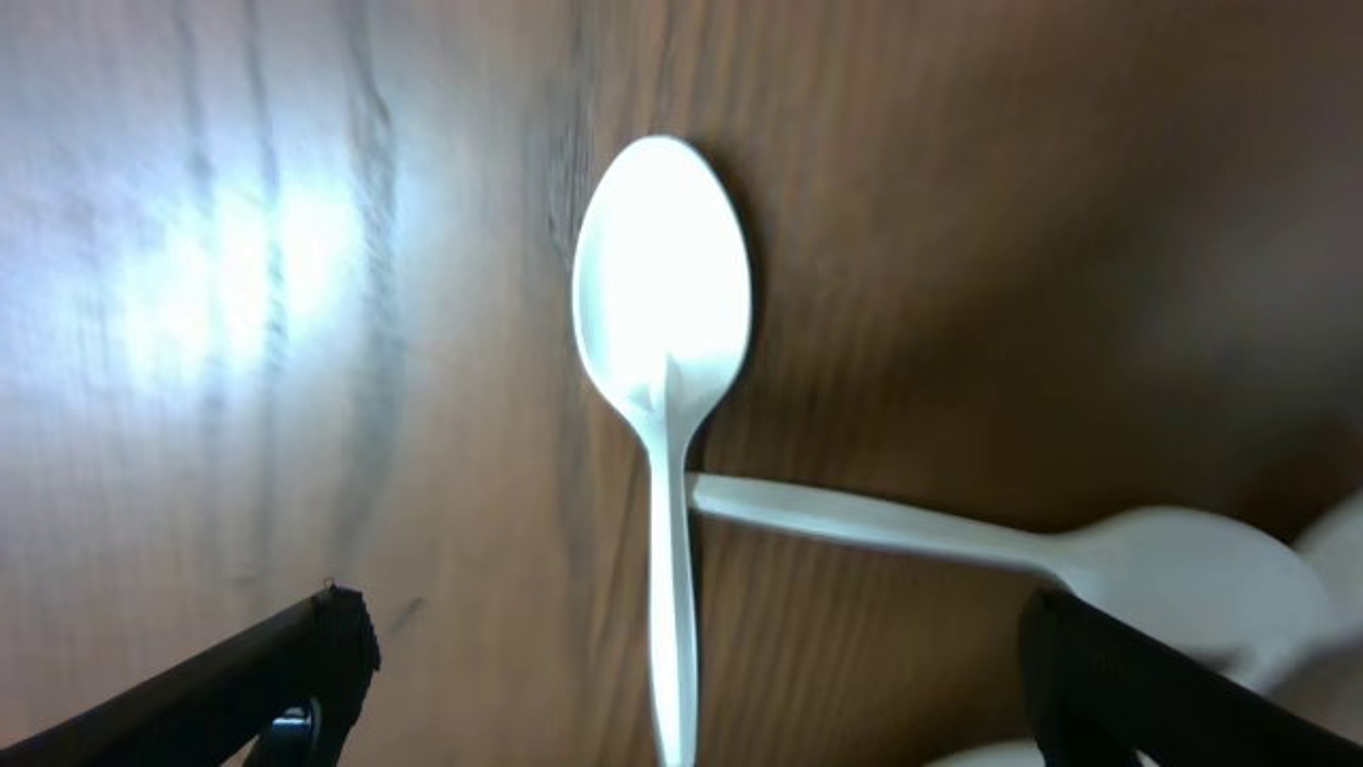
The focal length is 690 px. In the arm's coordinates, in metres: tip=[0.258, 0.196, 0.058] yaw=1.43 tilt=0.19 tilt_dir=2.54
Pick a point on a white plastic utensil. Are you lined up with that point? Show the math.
White plastic utensil: at (1176, 567)
Spot straight below the gripper: (659, 448)
Offset right in the image ≈ 0.131 m
Offset up in the image ≈ -0.034 m
Image right, in the arm's axes = (cos(yaw), sin(yaw)) = (cos(1.43), sin(1.43)) = (0.140, 0.990)
Image up, in the arm's axes = (-sin(yaw), cos(yaw)) = (-0.990, 0.140)
Move = offset right × image right + offset up × image up = 0.131 × (0.140, 0.990) + (-0.034) × (-0.990, 0.140) = (0.052, 0.125) m
New position = tip + move = (0.258, 0.196) + (0.052, 0.125) = (0.310, 0.321) m
Length of the move = √(0.052² + 0.125²) = 0.135 m
Lined up (within 0.02 m)? 0.135 ≥ 0.02, so no
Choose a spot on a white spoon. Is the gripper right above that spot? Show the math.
White spoon: at (661, 269)
Spot straight below the gripper: (659, 448)
Offset right in the image ≈ 0.000 m
Offset up in the image ≈ 0.041 m
Image right, in the arm's axes = (cos(yaw), sin(yaw)) = (cos(1.43), sin(1.43)) = (0.140, 0.990)
Image up, in the arm's axes = (-sin(yaw), cos(yaw)) = (-0.990, 0.140)
Move = offset right × image right + offset up × image up = 0.000 × (0.140, 0.990) + 0.041 × (-0.990, 0.140) = (-0.041, 0.006) m
New position = tip + move = (0.258, 0.196) + (-0.041, 0.006) = (0.217, 0.202) m
Length of the move = √((-0.041)² + 0.006²) = 0.041 m
Lined up (within 0.02 m)? 0.041 ≥ 0.02, so no
